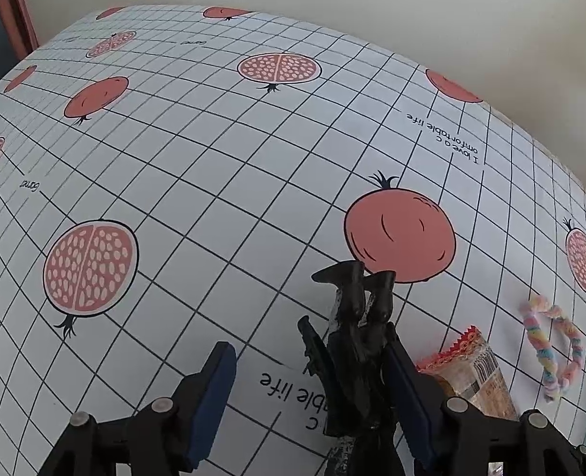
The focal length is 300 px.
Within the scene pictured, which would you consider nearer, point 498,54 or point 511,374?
point 511,374

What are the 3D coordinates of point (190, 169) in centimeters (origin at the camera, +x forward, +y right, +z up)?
(17.3, -6.4, 4.3)

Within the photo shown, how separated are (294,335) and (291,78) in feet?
0.666

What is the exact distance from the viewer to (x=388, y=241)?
15.8 cm

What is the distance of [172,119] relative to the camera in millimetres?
195

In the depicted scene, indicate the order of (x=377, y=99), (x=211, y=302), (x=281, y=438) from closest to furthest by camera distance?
(x=281, y=438), (x=211, y=302), (x=377, y=99)

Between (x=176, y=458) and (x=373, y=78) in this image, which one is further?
(x=373, y=78)

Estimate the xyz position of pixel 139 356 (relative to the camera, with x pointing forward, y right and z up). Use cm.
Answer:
(12.2, -7.6, -5.5)

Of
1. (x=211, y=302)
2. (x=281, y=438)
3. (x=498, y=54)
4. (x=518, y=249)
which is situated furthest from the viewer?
(x=498, y=54)

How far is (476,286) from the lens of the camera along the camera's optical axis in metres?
0.150

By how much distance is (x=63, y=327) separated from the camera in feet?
0.403

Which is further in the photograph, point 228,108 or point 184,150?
point 228,108

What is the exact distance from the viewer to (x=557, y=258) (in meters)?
0.166

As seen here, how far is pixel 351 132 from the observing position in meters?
0.196

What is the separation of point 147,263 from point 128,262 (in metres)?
0.012

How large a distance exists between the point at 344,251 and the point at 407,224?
4.4cm

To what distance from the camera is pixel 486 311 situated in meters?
0.143

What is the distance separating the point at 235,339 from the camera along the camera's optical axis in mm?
130

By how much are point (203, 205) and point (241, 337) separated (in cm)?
7.7

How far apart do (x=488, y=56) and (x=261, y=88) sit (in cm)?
28.6

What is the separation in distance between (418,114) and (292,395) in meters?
0.227

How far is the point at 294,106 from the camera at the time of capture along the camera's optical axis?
0.676 ft

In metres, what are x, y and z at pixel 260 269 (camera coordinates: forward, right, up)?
(0.146, -0.016, -0.016)
